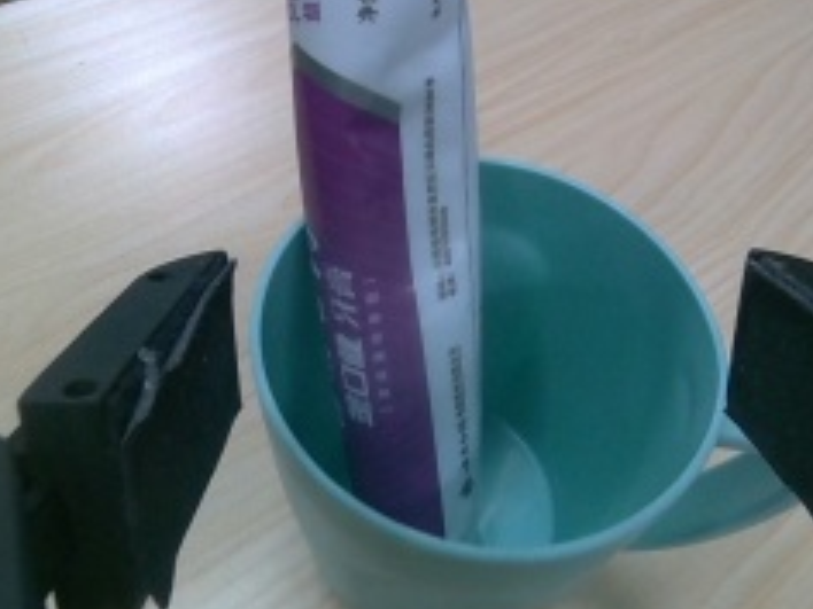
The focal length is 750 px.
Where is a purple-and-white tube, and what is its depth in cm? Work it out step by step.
Pixel: (384, 184)
Edge pixels: (304, 194), (475, 180)
Size in the image = √((475 - 304)² + (194 - 180)²) = 172 px
True size ≈ 3.3 cm
Depth = focal length × true size / size in the image = 750 × 3.3 / 172 = 14.4 cm
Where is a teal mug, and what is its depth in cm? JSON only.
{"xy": [508, 524], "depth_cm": 20.8}
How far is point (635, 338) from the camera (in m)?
0.166
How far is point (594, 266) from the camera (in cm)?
16.9
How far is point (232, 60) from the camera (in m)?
0.333
